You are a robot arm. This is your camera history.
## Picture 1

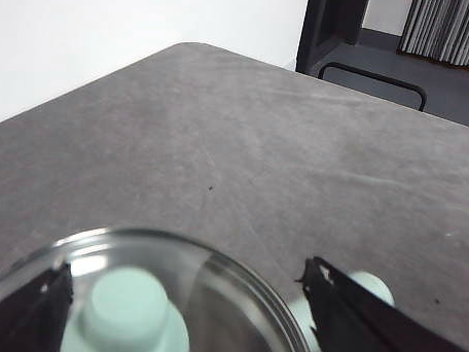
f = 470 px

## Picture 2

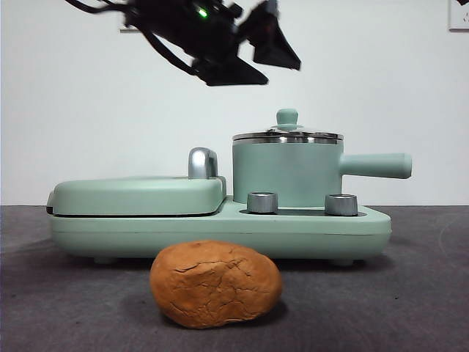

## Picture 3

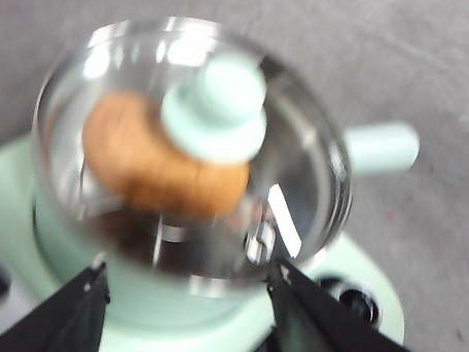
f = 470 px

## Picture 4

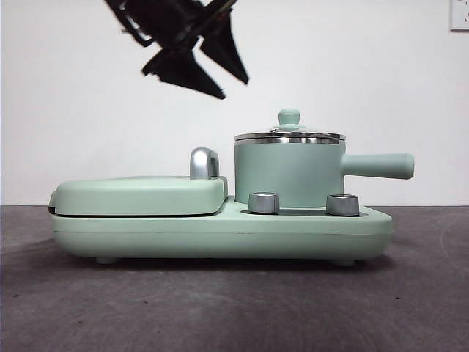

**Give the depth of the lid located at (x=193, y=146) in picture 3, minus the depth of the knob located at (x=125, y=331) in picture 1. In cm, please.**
3.3 centimetres

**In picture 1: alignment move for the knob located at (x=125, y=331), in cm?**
Left 2.4 centimetres and down 4.4 centimetres

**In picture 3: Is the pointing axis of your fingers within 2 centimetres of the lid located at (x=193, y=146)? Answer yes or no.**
Yes

